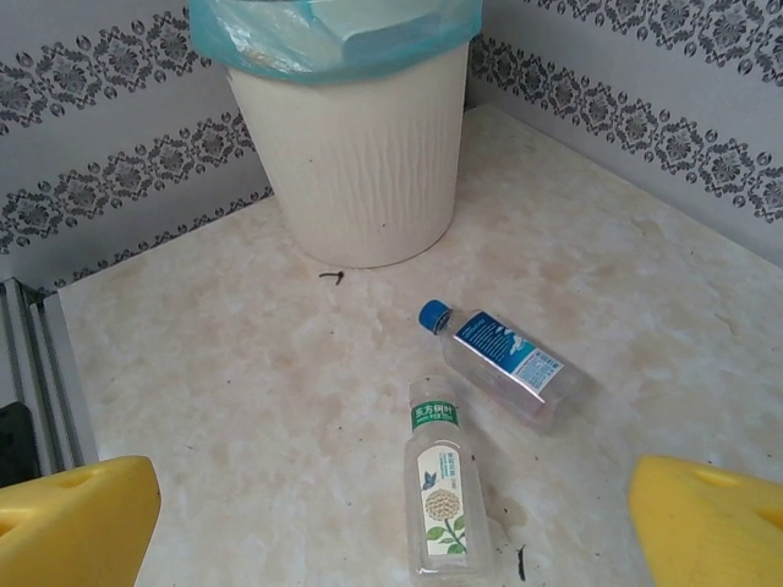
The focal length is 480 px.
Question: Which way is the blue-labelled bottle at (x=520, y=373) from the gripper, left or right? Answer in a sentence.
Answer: For alignment with the blue-labelled bottle at (x=520, y=373), the direction of travel is right.

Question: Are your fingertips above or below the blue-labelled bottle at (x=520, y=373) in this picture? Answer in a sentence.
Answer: In the picture, the fingertips are below the blue-labelled bottle at (x=520, y=373).

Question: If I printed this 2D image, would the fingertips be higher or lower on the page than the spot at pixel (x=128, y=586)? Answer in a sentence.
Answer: In the 2D image, the fingertips appear higher than the spot at pixel (x=128, y=586).

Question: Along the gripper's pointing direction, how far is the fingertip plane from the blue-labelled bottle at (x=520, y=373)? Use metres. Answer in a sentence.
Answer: The blue-labelled bottle at (x=520, y=373) lies ahead of the gripper tips, along the gripper axis, by 0.272 metres.

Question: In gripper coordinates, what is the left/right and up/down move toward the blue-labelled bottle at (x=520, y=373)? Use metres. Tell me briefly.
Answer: Go 0.110 metres right and 0.163 metres down.

